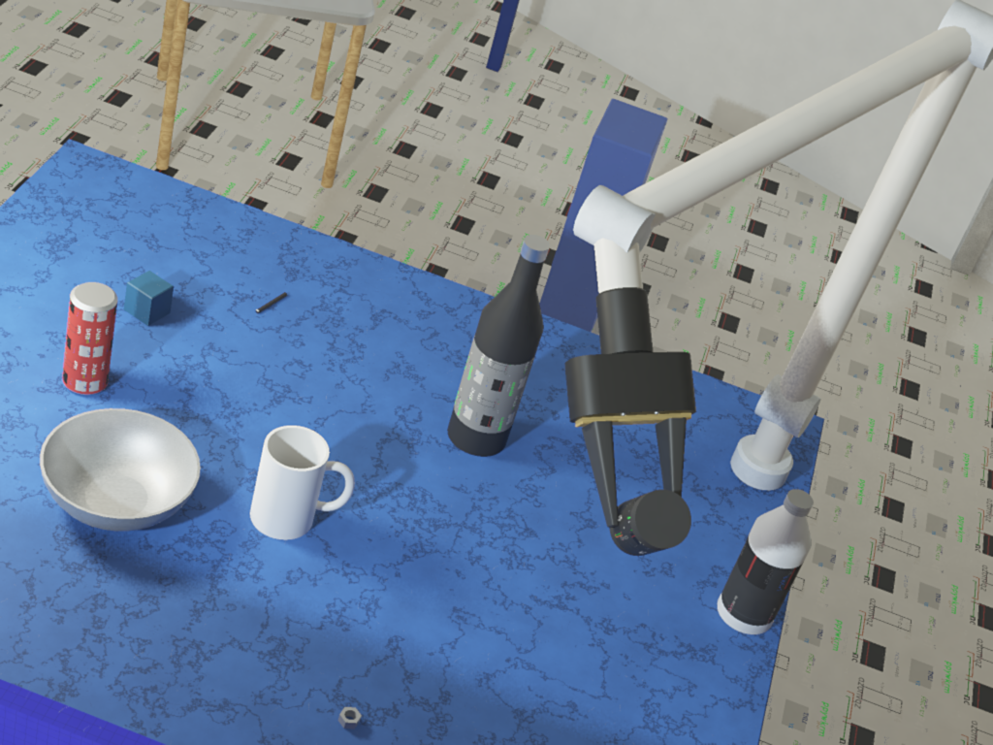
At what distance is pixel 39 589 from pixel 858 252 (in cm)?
99.2

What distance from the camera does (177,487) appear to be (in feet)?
6.17

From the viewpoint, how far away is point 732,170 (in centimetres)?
171.2

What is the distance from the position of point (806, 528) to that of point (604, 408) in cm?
37.6

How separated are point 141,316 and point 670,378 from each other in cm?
77.5

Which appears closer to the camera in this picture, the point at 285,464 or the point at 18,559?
the point at 18,559

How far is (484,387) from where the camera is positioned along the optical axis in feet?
6.57

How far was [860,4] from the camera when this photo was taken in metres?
4.21

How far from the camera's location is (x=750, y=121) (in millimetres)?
4534

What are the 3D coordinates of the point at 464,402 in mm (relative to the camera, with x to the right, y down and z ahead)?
(-39, 36, 2036)

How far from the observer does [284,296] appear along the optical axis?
2.21 m

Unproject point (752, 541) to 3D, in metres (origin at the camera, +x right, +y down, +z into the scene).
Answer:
(0.286, 0.189, 1.889)

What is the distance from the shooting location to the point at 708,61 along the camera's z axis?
14.872ft

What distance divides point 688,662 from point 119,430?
69.1 centimetres

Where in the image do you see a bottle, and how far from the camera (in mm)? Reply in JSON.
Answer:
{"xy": [652, 523], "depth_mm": 1575}

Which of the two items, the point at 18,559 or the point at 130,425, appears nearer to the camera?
the point at 18,559

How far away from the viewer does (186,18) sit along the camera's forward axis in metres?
3.60

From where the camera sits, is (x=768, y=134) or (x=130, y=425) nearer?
(x=768, y=134)
